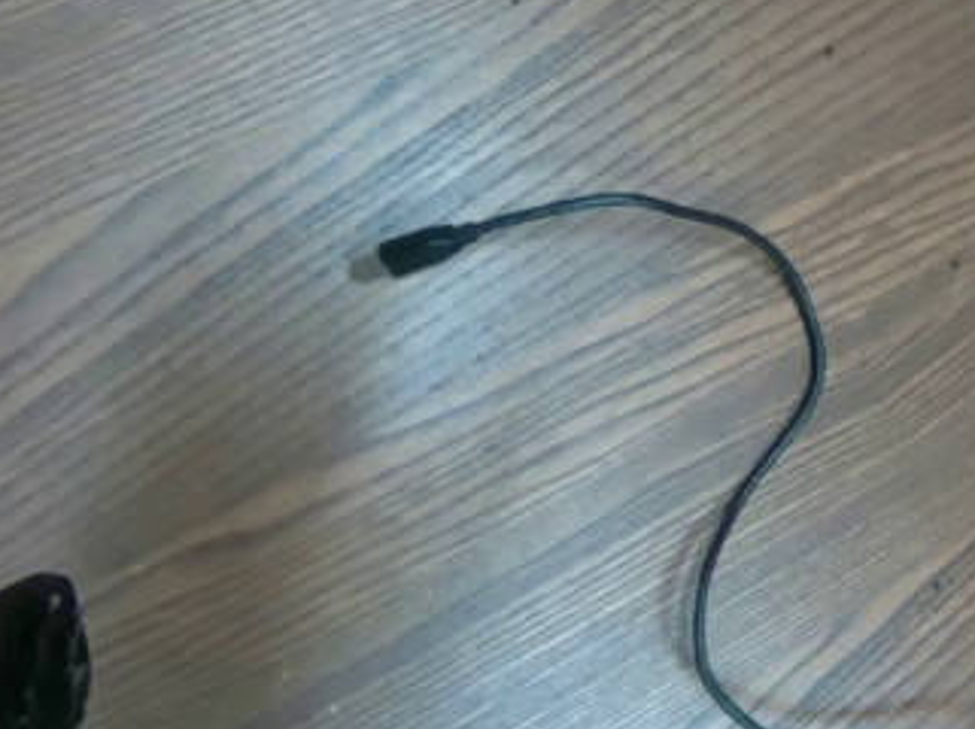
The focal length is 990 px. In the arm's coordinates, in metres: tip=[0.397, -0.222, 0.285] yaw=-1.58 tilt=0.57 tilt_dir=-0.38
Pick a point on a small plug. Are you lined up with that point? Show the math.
Small plug: pixel (423, 250)
Spot straight below the gripper: (401, 428)
Offset right in the picture ~ 0.007 m
Offset up in the picture ~ 0.069 m
Picture right, in the arm's axes = (cos(yaw), sin(yaw)) = (cos(-1.58), sin(-1.58)) = (-0.009, -1.000)
Picture up, in the arm's axes = (-sin(yaw), cos(yaw)) = (1.000, -0.009)
Move = offset right * picture right + offset up * picture up = 0.007 * (-0.009, -1.000) + 0.069 * (1.000, -0.009) = (0.069, -0.008) m
Goal = tip + move = (0.397, -0.222) + (0.069, -0.008) = (0.466, -0.230) m
Length of the move = sqrt(0.069**2 + (-0.008)**2) = 0.069 m
Lined up (within 0.02 m)? 0.069 >= 0.02, so no
